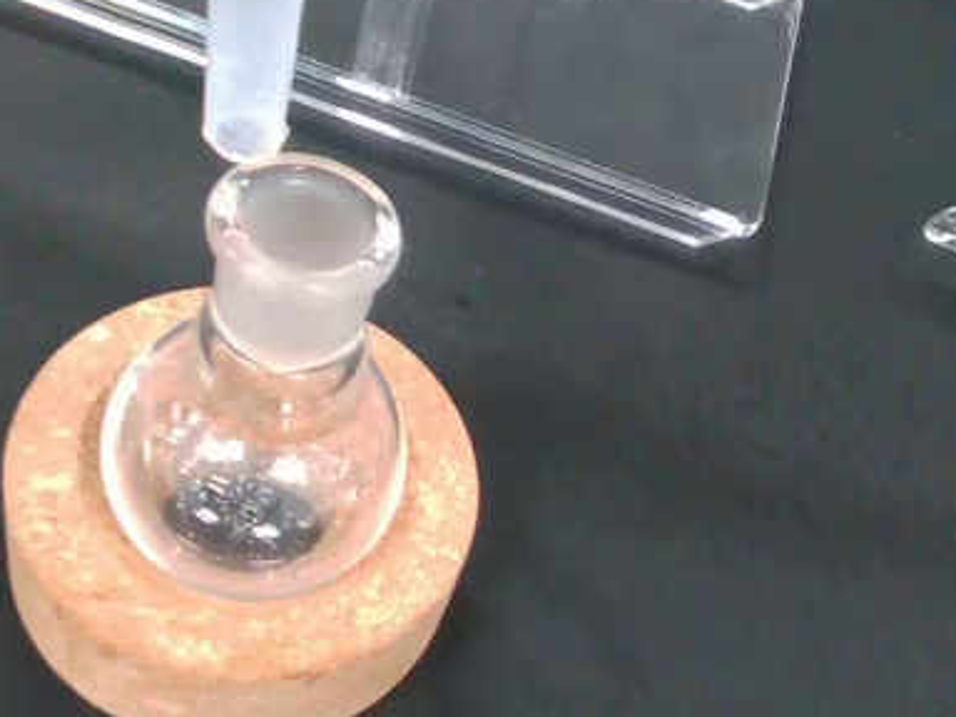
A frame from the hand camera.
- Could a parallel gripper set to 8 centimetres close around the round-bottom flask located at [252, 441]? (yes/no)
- yes
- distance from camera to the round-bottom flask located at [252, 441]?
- 23.9 centimetres
